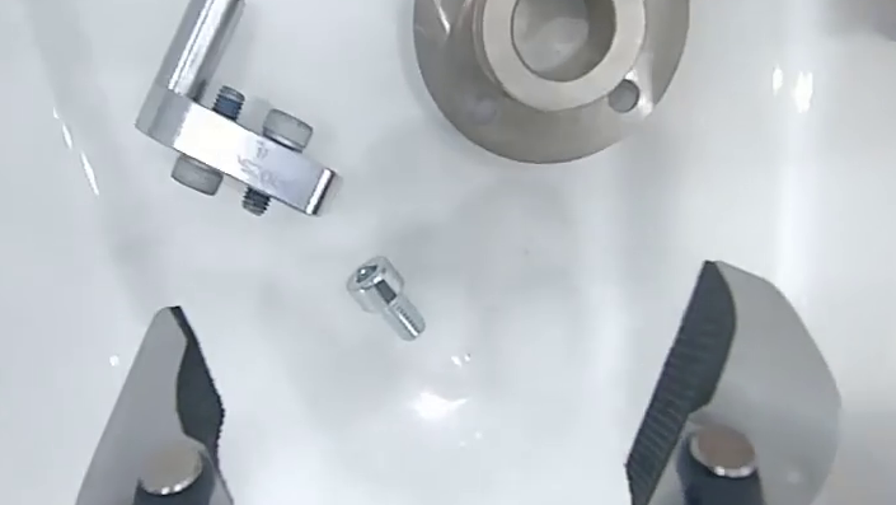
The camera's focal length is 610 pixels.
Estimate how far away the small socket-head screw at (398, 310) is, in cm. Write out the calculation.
Actual size ≈ 2.5 cm
Endpoints: (360, 267), (420, 334)
Apparent size = √((420 - 360)² + (334 - 267)²) = 90 px
Depth = focal length × actual size / apparent size = 610 × 2.5 / 90 = 16.9 cm
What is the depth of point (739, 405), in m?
0.087
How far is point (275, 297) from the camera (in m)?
0.162
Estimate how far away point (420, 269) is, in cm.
15.9
